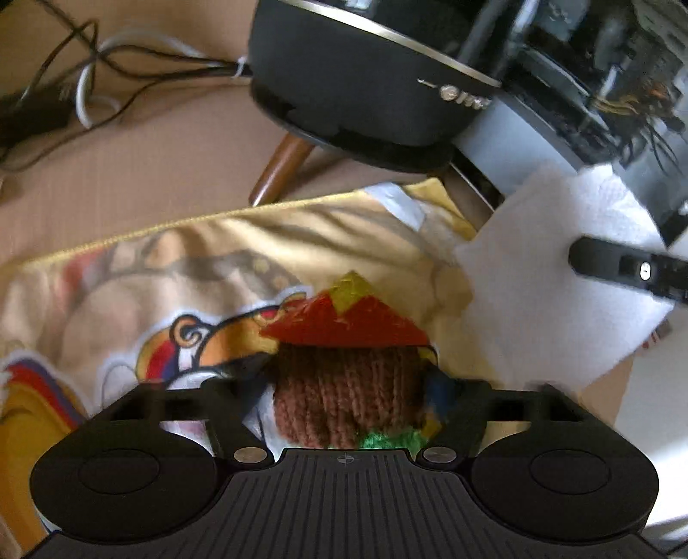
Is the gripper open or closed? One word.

Open

The knitted doll at (348, 387) — depth? (Unit: meters)

The camera sees the knitted doll at (348, 387) at a depth of 0.116 meters.

Quick one: how much further out is the yellow printed cloth at (215, 267) than the spot at pixel (601, 299)? (Unit: meters)

The difference in camera distance, the yellow printed cloth at (215, 267) minus the spot at pixel (601, 299), is 0.067 meters.

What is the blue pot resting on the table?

The pot is black, not blue.

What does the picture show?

A black gripper is over a knitted brown object with a red and yellow top on a printed yellow cloth, with a black pot, cables and a white paper or cloth nearby.

